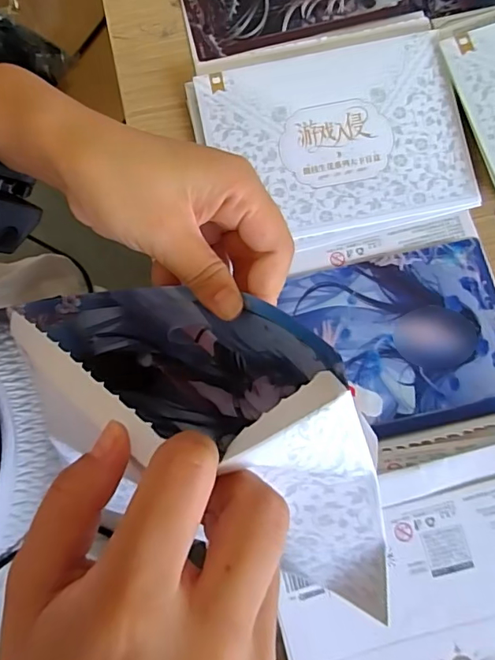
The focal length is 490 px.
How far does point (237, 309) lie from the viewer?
20.7cm

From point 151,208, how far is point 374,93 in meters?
0.217

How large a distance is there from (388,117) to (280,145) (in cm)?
7.7

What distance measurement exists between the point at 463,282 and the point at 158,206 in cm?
23.1

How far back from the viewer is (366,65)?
31.8cm

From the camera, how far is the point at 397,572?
0.312 m

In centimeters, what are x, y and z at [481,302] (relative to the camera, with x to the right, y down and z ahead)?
(15.2, -2.5, 33.4)

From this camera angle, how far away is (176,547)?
14.0cm

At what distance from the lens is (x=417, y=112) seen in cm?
32.3

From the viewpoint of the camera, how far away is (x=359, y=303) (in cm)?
32.8

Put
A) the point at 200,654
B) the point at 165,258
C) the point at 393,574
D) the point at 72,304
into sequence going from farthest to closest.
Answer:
the point at 393,574, the point at 72,304, the point at 165,258, the point at 200,654

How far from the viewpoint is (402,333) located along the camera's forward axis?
1.082 feet

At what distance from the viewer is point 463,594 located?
0.313 metres

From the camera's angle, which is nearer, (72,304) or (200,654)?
(200,654)

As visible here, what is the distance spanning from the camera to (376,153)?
1.060 feet

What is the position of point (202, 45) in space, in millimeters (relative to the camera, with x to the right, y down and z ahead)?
(-34, -215, 326)

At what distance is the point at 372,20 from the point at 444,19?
0.175 ft

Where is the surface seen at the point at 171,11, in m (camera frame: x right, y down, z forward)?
(-0.058, -0.246, 0.327)

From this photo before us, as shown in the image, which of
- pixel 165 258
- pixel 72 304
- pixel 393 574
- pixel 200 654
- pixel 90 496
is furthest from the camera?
pixel 393 574

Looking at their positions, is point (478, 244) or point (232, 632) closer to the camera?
point (232, 632)

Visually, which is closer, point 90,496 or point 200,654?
point 200,654

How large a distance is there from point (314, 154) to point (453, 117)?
0.331 ft

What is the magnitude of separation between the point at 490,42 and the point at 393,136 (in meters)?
0.092
